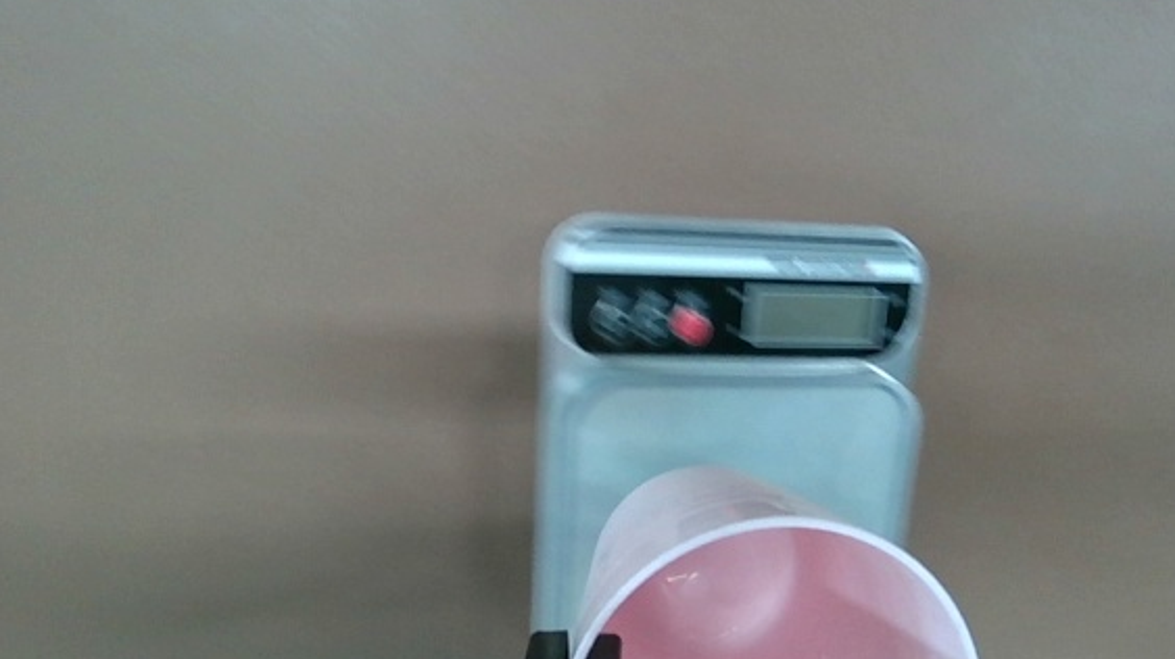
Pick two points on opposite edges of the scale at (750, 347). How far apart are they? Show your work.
Real size ≈ 15.0 cm
Opposite edges: (540, 421), (920, 433)
Size in the image = √((920 - 540)² + (433 - 421)²) = 380 px
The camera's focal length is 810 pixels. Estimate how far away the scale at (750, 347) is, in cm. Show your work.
Depth = focal length · real size / size in the image = 810 · 15.0 / 380 = 32.0 cm
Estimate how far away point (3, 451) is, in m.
0.282
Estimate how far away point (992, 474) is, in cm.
37.1
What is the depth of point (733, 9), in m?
0.291
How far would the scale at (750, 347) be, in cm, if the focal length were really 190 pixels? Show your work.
Depth = focal length · real size / size in the image = 190 · 15.0 / 380 = 7.5 cm
